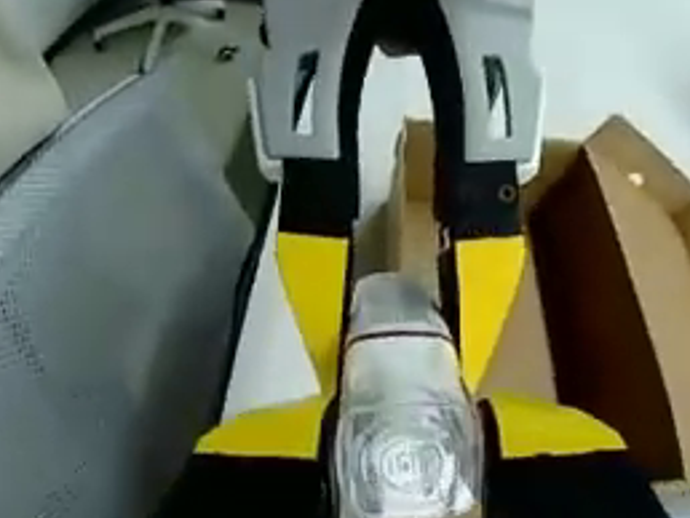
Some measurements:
Prompt: What depth does the camera see the point at <260, 81> at (millimeters)? Tell me briefly.
Response: Depth: 159mm.

Prompt: How far off is the point at <180, 222> from whoever took this picture (millimeters)? Answer in a sentence.
Response: It's 371mm away.

Prompt: whats closer to the camera the point at <442, 30> or the point at <41, 409>
Answer in a sentence.
Response: Pretty sure it's the point at <442, 30>.

